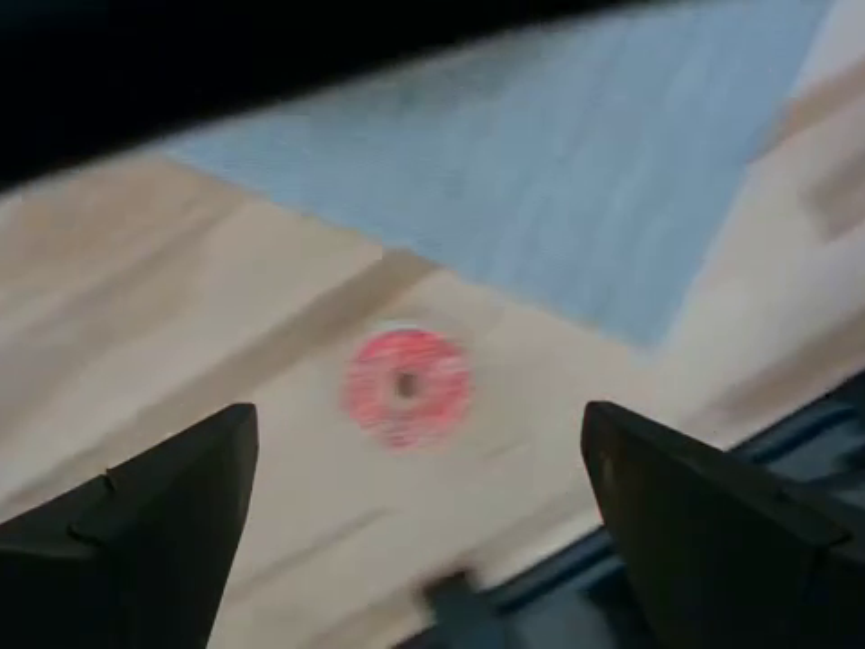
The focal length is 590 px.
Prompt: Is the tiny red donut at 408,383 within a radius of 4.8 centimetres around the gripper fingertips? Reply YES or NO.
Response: NO.

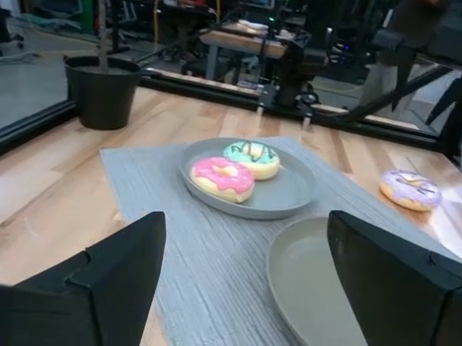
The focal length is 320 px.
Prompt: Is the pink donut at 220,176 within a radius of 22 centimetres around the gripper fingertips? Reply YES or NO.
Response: NO.

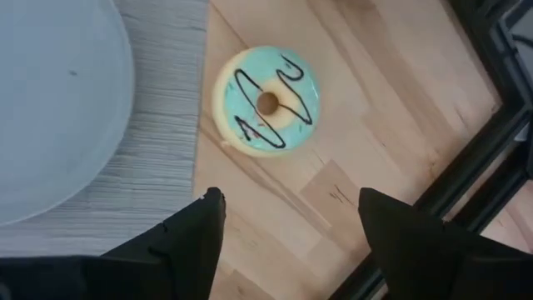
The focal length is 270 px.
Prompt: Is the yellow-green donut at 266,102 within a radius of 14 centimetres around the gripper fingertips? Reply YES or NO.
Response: YES.

